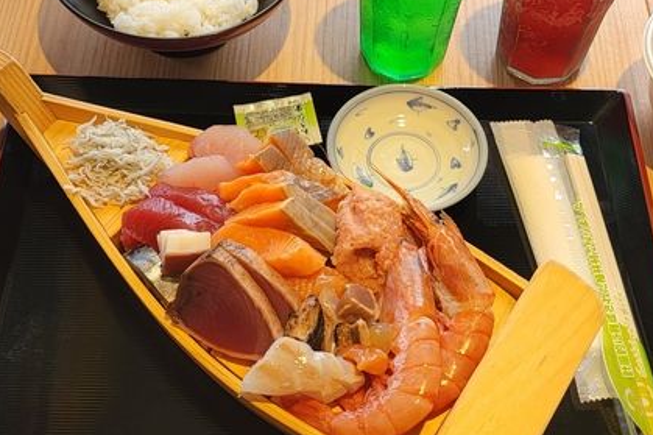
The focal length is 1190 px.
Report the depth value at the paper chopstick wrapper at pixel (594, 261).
61.8 centimeters

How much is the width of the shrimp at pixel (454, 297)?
2.7 centimeters

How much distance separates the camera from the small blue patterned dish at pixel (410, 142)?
65.4 centimeters

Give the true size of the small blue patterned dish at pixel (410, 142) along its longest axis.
8.8 centimeters

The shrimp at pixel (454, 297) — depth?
58.4 centimeters

